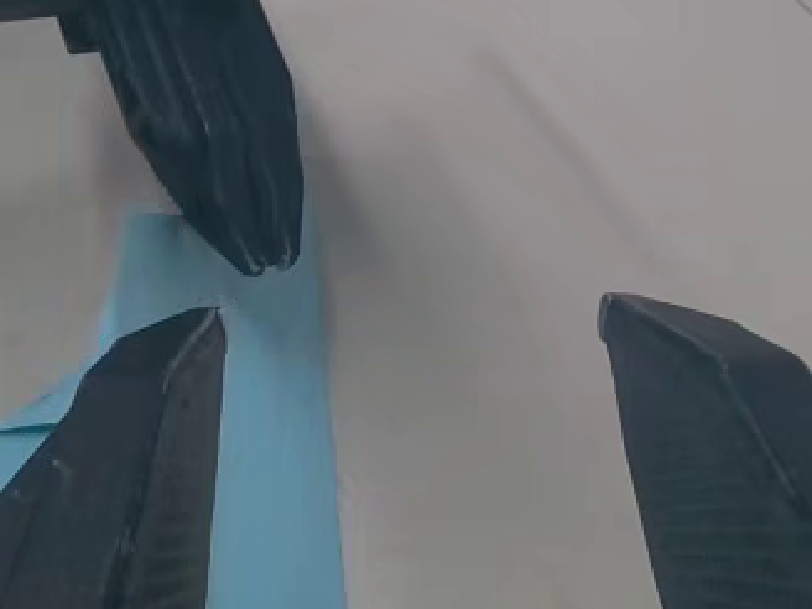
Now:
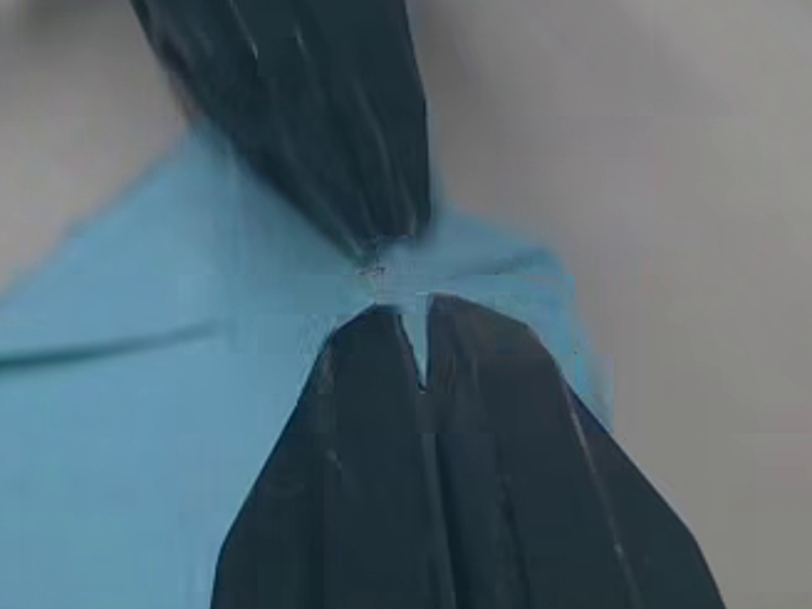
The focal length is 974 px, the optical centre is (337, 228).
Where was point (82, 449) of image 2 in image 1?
hidden
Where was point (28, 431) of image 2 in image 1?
hidden
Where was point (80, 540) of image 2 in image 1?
hidden
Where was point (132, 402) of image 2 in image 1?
hidden
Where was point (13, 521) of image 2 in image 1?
hidden
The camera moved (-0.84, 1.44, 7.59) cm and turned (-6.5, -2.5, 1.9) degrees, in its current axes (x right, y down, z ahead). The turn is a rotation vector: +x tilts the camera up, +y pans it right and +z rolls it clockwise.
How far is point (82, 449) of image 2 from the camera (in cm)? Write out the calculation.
In image 1: hidden, so can't triangulate
Depth ≈ 11.1 cm
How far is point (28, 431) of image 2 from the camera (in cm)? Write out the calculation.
In image 1: hidden, so can't triangulate
Depth ≈ 11.3 cm
